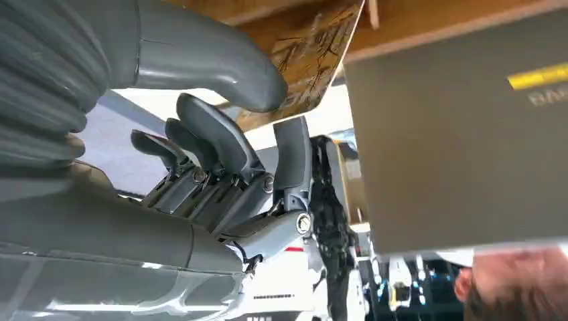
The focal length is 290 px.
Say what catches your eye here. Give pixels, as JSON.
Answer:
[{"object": "patterned card", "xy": [315, 60]}]

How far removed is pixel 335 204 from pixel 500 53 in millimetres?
2030

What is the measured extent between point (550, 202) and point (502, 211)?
0.030 m

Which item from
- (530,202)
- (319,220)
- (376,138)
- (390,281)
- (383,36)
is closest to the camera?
(383,36)

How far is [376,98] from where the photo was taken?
302 millimetres

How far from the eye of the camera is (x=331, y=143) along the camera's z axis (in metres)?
2.754

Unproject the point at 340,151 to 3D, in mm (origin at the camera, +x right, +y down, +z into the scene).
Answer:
(562, -115, 2906)

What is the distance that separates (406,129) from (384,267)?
4629 mm

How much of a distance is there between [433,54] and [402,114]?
0.085 meters

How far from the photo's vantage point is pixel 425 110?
27.3 cm

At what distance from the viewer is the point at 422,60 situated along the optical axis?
30.6 centimetres

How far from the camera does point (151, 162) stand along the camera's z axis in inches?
109.63

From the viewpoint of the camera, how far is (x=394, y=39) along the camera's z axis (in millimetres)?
147

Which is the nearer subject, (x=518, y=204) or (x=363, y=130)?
(x=518, y=204)

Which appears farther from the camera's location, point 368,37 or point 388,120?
point 388,120

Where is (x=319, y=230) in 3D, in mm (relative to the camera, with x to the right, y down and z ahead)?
(247, 480, 2060)

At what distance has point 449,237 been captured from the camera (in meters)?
0.210

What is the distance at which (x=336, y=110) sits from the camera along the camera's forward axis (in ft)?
1.625
